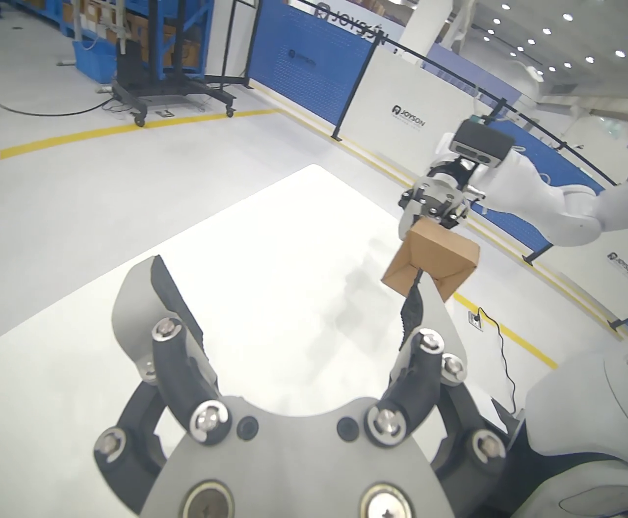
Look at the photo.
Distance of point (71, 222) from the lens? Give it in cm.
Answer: 101.7cm
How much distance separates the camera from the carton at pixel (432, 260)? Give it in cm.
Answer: 27.3cm
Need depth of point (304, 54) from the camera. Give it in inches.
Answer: 110.1in
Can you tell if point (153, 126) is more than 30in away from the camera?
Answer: yep
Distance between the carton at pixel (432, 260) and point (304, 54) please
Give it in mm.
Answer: 3622mm
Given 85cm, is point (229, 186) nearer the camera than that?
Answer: nope
